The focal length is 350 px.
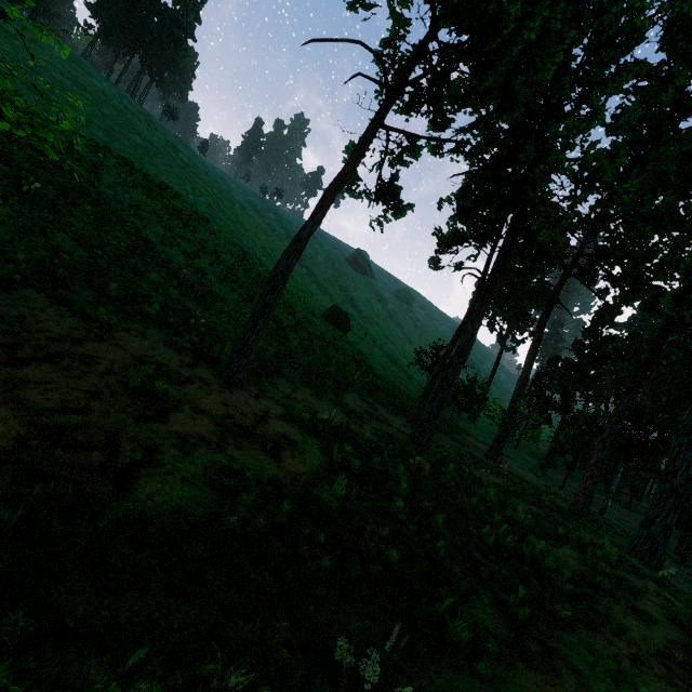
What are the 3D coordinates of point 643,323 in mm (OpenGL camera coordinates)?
(57468, 4276, -66750)

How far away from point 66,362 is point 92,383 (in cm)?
75

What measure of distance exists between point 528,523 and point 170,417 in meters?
10.3

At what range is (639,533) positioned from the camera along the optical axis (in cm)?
1470

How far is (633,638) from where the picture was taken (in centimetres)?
604

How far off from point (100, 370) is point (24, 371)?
1.36 meters

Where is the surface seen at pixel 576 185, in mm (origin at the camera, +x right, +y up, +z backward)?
(9028, 6279, -13531)

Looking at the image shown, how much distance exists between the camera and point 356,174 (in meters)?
13.6

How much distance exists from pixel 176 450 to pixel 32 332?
409cm

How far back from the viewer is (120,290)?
12.2m

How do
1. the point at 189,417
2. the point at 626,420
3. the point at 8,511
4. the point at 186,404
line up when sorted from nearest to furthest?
the point at 8,511 < the point at 189,417 < the point at 186,404 < the point at 626,420

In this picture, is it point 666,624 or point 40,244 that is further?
point 40,244

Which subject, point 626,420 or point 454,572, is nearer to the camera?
point 454,572

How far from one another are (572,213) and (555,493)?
21104 millimetres

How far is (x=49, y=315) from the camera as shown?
7699 millimetres

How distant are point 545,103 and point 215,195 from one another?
56962 millimetres

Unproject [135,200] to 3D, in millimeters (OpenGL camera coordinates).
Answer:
(-14027, 9700, -23078)

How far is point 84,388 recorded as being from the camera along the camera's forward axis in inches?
213

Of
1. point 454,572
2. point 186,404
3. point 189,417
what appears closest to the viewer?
point 454,572

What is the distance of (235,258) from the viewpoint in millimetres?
30969

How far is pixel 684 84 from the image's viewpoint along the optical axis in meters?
28.9

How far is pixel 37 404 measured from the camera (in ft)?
14.4

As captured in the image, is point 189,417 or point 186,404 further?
point 186,404
